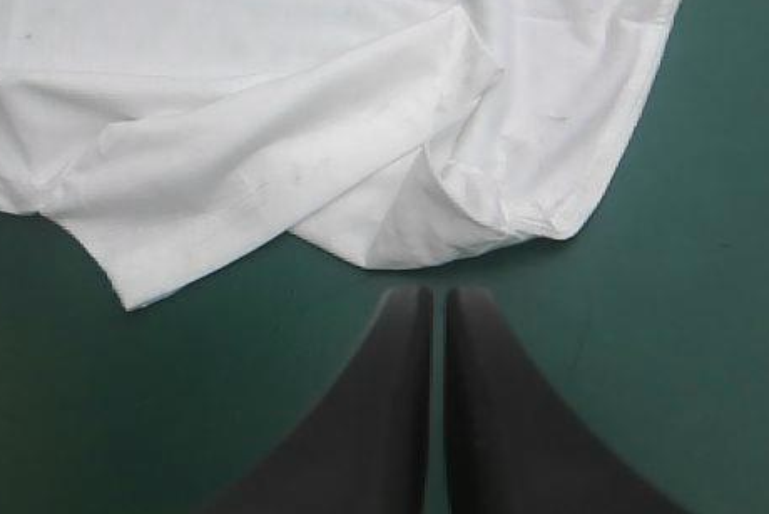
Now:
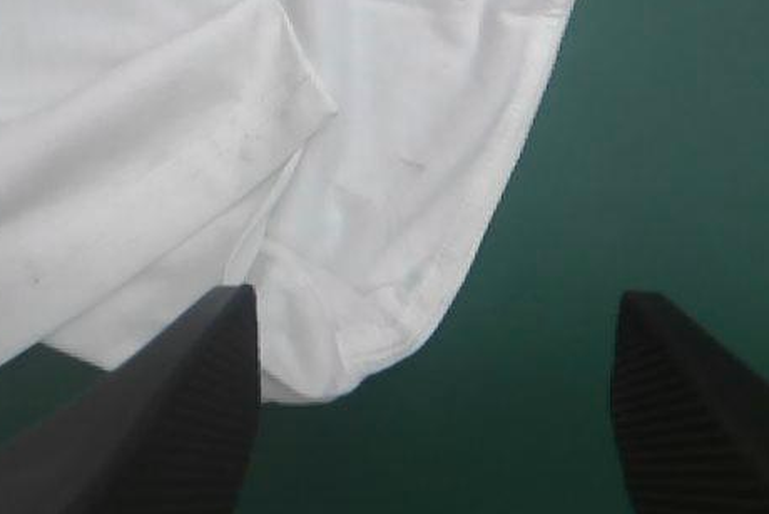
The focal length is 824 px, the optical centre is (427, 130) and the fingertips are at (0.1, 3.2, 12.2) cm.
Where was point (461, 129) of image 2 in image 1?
[593, 98]
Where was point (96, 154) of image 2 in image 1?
[343, 100]
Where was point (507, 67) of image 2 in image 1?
[626, 55]
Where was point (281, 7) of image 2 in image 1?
[468, 18]
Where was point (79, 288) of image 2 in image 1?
[325, 184]
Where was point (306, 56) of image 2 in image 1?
[484, 43]
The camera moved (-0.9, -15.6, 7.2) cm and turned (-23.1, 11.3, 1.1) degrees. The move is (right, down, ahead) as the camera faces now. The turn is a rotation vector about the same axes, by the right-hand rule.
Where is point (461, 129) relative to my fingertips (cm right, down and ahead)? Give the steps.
Same point in image 1: (593, 98)
Lens distortion: small
Without the rotation = (593, 98) rotated by (23.1, -11.3, -1.1) degrees = (430, -258)
Disparity in y = -258 - 129 = -387 px
Pixels from centre = -258 - 130 = -388 px
Depth = (focal length * move down - pixels from centre * move ahead) / disparity = (824 * (-15.6) - (-388) * 7.2) / (-387) = (-12854.4 - (-2793.6)) / (-387) = -10060.8 / (-387) = 26.0 cm
Right of the camera = (x - centre x) * depth / focal length = (461 - 427) * 26.0 / 824 = 1.1 cm
Down from the camera = (y - centre y) * depth / focal length = (129 - 130) * 26.0 / 824 = 0.0 cm
Offset = (right, down, depth) - fingertips = (1.1, 0.0, 26.0) - (0.1, 3.2, 12.2) = (1.0, -3.2, 13.8) cm
Between the fingers? no
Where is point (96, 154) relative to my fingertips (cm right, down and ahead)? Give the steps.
Same point in image 1: (343, 100)
Lens distortion: small
Without the rotation = (343, 100) rotated by (23.1, -11.3, -1.1) degrees = (148, -265)
Disparity in y = -265 - 154 = -419 px
Pixels from centre = -265 - 130 = -395 px
Depth = (focal length * move down - pixels from centre * move ahead) / disparity = (824 * (-15.6) - (-395) * 7.2) / (-419) = (-12854.4 - (-2844)) / (-419) = -10010.4 / (-419) = 23.9 cm
Right of the camera = (x - centre x) * depth / focal length = (96 - 427) * 23.9 / 824 = -9.6 cm
Down from the camera = (y - centre y) * depth / focal length = (154 - 130) * 23.9 / 824 = 0.7 cm
Offset = (right, down, depth) - fingertips = (-9.6, 0.7, 23.9) - (0.1, 3.2, 12.2) = (-9.7, -2.5, 11.7) cm
Between the fingers? no
